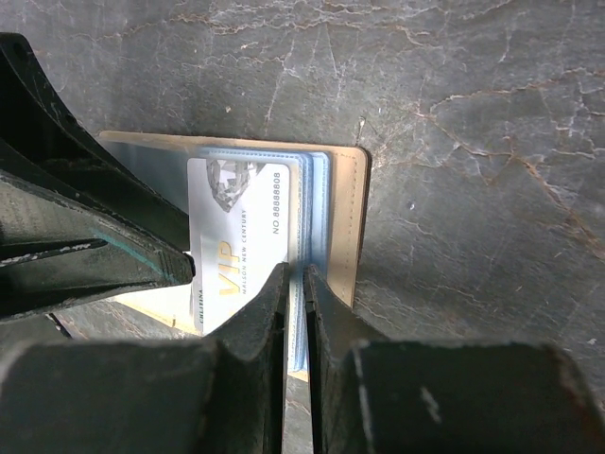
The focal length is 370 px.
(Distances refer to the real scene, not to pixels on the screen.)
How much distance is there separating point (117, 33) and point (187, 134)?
0.075m

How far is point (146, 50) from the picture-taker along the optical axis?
0.190m

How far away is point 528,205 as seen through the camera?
0.114 metres

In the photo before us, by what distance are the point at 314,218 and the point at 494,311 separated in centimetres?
7.2

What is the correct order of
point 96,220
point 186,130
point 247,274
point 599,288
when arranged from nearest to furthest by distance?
point 599,288 → point 96,220 → point 247,274 → point 186,130

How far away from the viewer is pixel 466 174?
12.2cm

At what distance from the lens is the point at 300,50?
146mm

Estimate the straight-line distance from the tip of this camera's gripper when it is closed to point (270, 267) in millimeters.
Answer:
13

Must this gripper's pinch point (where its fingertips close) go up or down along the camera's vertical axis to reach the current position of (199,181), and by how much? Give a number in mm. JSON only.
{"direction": "up", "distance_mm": 39}

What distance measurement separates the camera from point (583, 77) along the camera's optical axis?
0.337 feet

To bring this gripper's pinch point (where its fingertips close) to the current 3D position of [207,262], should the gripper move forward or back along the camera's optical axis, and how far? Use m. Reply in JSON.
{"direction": "forward", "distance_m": 0.024}

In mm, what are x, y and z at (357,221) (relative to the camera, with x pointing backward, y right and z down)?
(-144, 22, -3)

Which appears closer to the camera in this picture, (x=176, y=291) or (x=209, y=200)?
(x=209, y=200)

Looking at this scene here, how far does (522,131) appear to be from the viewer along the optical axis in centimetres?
11.2

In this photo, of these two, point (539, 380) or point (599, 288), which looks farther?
point (599, 288)

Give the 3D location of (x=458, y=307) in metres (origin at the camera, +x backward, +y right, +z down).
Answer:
(-0.130, 0.056, 0.028)

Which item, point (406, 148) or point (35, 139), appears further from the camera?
point (35, 139)

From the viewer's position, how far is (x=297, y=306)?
0.155 meters

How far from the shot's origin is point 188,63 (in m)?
0.177

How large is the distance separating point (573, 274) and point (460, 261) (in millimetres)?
32

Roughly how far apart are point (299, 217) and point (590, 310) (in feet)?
0.326

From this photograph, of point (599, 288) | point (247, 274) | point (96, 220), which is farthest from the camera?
point (247, 274)

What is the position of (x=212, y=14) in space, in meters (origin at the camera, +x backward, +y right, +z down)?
(-0.165, -0.040, -0.096)

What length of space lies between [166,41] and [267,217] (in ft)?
0.351

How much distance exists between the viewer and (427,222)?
0.131 meters

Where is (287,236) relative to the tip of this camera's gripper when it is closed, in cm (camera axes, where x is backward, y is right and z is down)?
(-0.1, -0.3, -1.4)

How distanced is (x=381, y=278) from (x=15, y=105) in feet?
0.543
